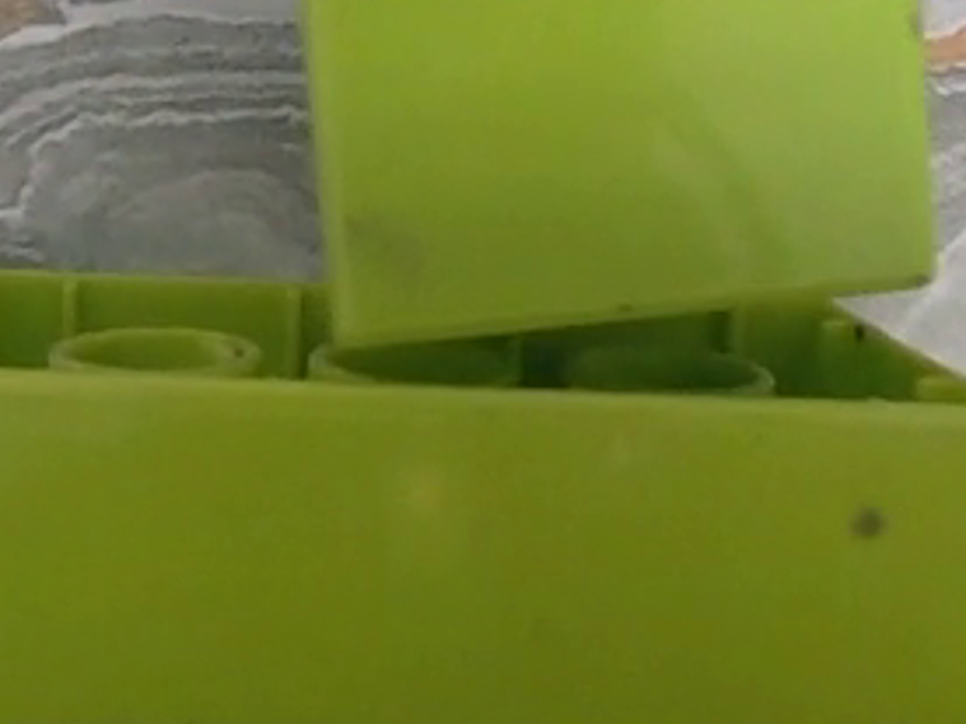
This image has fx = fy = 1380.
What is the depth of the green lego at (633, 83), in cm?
7.0
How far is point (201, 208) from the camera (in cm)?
10.1
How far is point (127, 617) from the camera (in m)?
0.070
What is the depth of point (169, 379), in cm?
6.9
